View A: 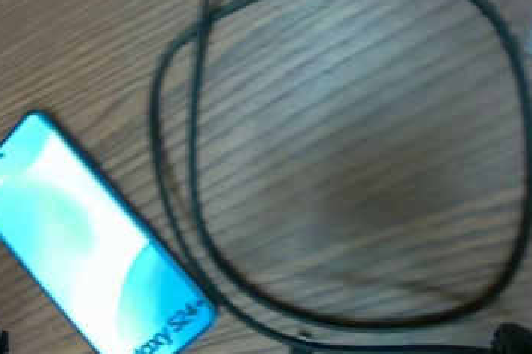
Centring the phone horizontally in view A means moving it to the right.
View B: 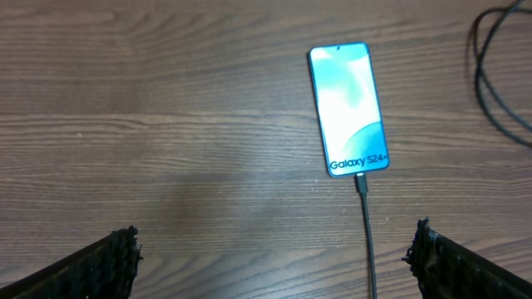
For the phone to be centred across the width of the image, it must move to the left.
